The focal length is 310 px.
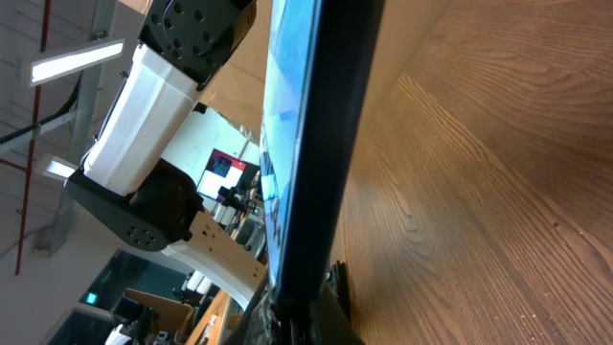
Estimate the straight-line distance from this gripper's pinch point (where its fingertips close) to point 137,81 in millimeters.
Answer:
238

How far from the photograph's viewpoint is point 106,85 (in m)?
3.355

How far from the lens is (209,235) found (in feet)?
1.364

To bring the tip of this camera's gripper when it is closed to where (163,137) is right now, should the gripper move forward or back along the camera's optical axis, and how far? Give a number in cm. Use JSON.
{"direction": "forward", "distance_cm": 19.6}

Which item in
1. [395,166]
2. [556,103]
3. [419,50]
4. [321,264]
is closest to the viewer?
[321,264]

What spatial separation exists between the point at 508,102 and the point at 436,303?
29.8 centimetres

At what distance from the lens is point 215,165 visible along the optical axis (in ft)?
9.250

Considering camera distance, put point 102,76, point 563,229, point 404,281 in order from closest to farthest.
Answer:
point 563,229
point 404,281
point 102,76

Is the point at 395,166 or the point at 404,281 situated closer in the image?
the point at 404,281

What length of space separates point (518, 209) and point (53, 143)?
401.4 cm

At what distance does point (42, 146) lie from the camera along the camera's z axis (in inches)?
121.75

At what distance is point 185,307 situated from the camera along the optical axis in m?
3.352

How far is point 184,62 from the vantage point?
236mm

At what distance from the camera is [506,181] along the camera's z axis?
38.3cm

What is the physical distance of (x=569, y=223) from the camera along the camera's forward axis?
0.969 feet

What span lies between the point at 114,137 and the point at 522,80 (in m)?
0.516

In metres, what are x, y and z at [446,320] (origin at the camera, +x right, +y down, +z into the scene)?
(0.173, 0.181, 0.372)

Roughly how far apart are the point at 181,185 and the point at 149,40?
0.200 m

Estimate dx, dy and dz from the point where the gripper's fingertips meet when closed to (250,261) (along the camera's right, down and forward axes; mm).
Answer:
(-80, 101, 372)

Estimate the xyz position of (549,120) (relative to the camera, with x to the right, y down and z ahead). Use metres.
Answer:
(0.292, -0.060, 0.365)

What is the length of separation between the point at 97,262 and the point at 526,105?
4.640 meters

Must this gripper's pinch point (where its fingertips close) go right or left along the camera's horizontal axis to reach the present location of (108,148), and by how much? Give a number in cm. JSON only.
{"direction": "left", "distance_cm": 19.2}

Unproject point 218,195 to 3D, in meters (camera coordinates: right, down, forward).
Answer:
(-0.728, 0.214, 2.668)

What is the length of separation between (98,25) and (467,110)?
3463mm

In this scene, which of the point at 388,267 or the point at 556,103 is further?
the point at 388,267

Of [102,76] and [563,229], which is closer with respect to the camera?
[563,229]

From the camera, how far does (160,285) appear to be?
3.970 meters
